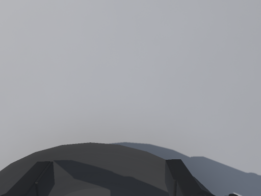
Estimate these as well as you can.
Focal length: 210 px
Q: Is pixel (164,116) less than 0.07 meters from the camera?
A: No.
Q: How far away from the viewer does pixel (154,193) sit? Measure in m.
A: 0.154 meters.
